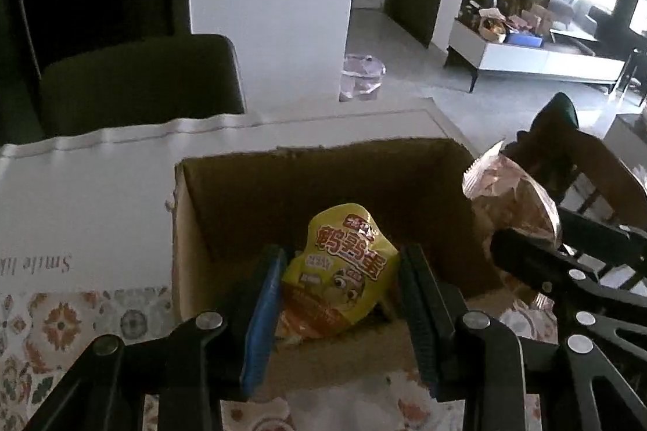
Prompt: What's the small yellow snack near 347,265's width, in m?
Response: 0.032 meters

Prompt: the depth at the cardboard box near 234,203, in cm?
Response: 28.1 centimeters

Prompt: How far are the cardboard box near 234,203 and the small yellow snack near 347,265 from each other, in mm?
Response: 191 millimeters

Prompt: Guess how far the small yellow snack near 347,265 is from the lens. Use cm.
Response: 11.3 centimeters

